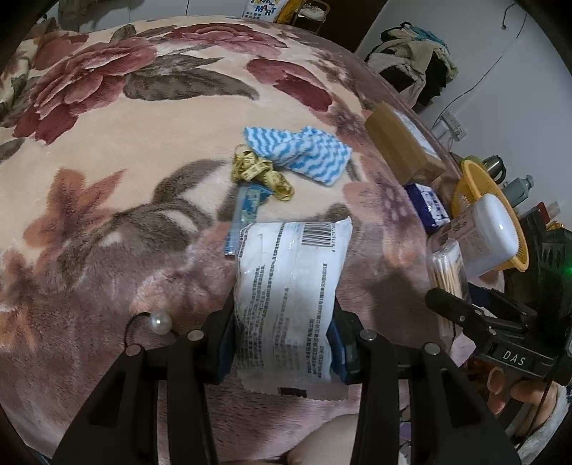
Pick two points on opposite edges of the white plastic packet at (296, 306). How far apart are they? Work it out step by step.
Physical span ≈ 4.3 cm
Endpoints: (233, 305), (333, 308)
Span in pixels = sqrt((333 - 233)^2 + (308 - 305)^2) = 100 px
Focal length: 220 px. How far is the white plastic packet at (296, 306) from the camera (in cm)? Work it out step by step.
Distance from the camera = focal length * physical span / span in pixels = 220 * 4.3 / 100 = 9.5 cm
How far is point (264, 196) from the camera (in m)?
0.222
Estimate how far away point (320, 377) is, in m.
0.084
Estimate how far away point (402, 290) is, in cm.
24.7
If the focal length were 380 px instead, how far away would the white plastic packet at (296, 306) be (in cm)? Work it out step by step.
Distance from the camera = focal length * physical span / span in pixels = 380 * 4.3 / 100 = 16.3 cm
